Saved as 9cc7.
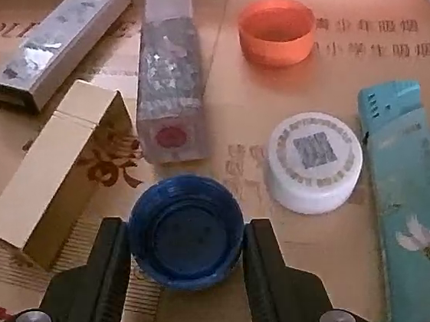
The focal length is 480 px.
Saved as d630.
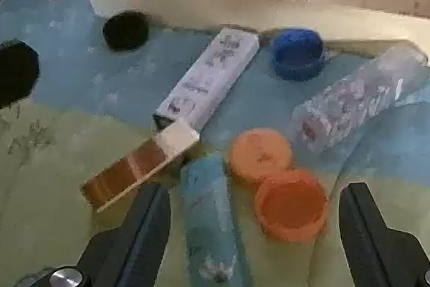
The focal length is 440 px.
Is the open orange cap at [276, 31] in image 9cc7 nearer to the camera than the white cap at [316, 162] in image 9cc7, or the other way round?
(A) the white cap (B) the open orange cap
(A)
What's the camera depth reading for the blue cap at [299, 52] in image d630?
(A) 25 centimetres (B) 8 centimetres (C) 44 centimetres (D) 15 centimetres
(A)
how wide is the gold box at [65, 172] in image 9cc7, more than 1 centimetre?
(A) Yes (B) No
(A)
